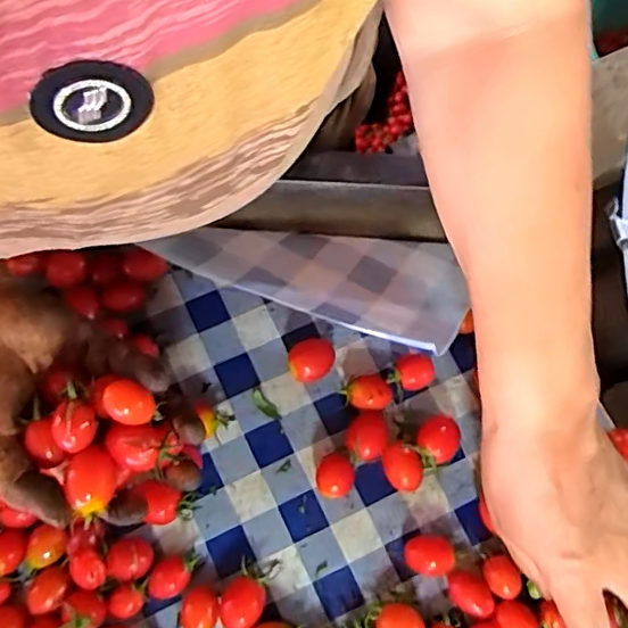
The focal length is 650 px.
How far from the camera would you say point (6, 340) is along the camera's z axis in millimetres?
327

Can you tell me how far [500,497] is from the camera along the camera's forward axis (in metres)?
0.33

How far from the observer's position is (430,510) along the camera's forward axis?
0.40m

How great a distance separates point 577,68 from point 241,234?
213 millimetres

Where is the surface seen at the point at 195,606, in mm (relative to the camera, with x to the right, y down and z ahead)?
(-68, 168, 371)

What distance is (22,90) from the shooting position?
19.7 centimetres

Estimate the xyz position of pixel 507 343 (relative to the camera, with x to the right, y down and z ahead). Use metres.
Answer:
(0.095, 0.014, 0.315)

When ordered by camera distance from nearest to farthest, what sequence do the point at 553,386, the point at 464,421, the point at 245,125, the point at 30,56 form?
1. the point at 30,56
2. the point at 245,125
3. the point at 553,386
4. the point at 464,421

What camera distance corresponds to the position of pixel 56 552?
382 mm

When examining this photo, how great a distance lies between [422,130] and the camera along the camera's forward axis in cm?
32.4

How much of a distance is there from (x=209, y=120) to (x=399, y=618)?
0.30 m

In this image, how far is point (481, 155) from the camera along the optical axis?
30.0cm

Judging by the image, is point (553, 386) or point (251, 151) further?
point (553, 386)

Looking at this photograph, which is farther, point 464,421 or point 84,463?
point 464,421

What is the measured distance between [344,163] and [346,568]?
241 mm

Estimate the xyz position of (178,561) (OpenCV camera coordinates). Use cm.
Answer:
(-8.1, 14.8, 38.8)

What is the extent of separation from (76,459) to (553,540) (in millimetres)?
235

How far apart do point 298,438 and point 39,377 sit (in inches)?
6.32

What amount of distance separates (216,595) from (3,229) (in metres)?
0.24

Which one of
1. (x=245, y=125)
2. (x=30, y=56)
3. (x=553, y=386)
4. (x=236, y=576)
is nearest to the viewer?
(x=30, y=56)

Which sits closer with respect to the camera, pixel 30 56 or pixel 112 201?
pixel 30 56

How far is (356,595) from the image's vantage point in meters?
0.39

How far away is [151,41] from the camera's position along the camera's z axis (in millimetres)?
189
